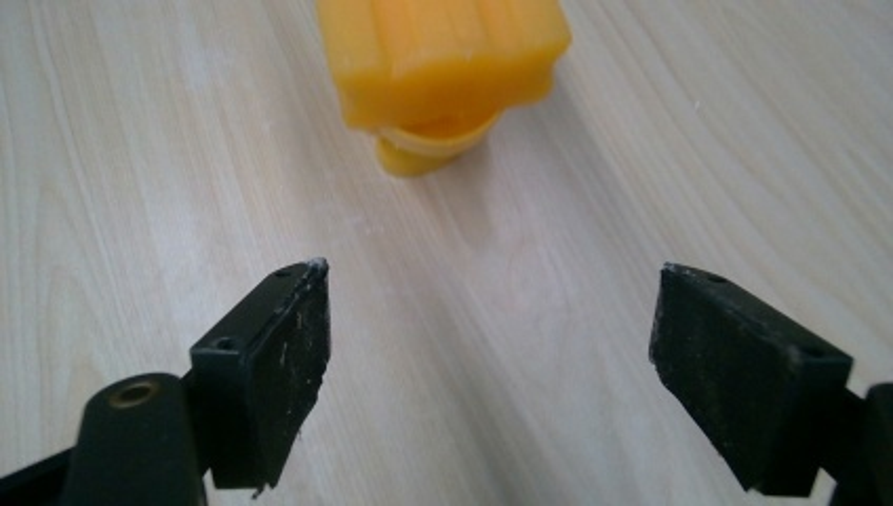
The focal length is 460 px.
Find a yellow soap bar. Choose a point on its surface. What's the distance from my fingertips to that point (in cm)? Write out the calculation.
Where the fingertips would meet: pixel (481, 279), depth ≈ 11.2 cm
Yellow soap bar: pixel (439, 60), depth ≈ 12.9 cm
Forward = object depth - fingertip depth = 12.9 - 11.2 = 1.7 cm
Right of the fingertips ≈ -1.1 cm
Down from the fingertips ≈ -6.1 cm
Total distance = √(forward² + right² + down²) = √(1.7² + (-1.1)² + (-6.1)²) = 6.4 cm
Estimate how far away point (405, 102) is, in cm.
13.9
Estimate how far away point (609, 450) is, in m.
0.178
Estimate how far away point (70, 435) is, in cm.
17.0
